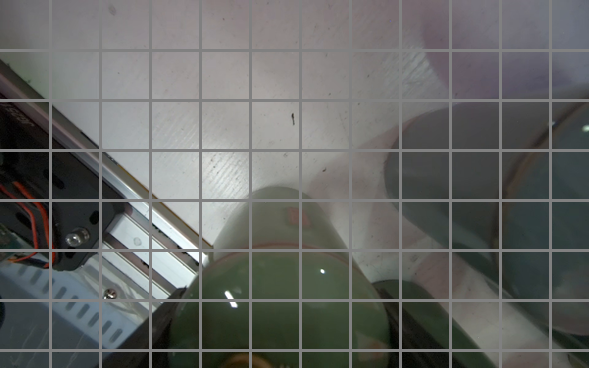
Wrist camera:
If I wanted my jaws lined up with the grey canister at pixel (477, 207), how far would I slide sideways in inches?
Right: 2.5 inches

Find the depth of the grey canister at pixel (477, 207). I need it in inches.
2.7 inches

